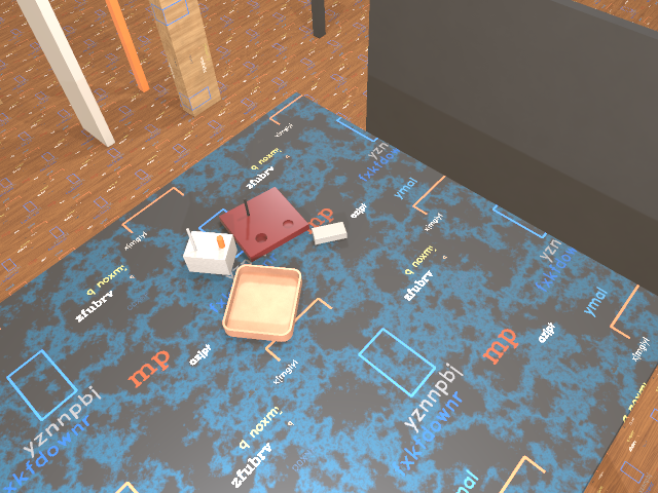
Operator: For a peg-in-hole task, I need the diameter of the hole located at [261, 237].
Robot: 19 millimetres
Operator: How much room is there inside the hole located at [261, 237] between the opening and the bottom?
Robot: 8 millimetres
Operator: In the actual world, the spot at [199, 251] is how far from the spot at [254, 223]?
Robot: 104 millimetres
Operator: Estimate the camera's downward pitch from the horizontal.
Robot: 54°
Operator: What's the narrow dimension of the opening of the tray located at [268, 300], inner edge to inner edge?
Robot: 90 millimetres
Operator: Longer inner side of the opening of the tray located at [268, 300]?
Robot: 103 millimetres
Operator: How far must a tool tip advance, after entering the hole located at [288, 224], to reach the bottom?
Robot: 4 millimetres
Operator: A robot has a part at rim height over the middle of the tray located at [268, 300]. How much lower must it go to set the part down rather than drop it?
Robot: 15 millimetres
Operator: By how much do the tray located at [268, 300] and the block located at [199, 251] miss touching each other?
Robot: 14 millimetres
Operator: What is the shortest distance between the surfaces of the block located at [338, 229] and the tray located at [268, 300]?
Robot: 62 millimetres
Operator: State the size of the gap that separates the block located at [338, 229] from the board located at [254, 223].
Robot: 10 millimetres
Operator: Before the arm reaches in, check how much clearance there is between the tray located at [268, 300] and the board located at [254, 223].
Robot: 16 millimetres
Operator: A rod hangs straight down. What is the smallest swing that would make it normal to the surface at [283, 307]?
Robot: 0°
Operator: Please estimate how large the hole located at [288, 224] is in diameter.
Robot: 17 millimetres
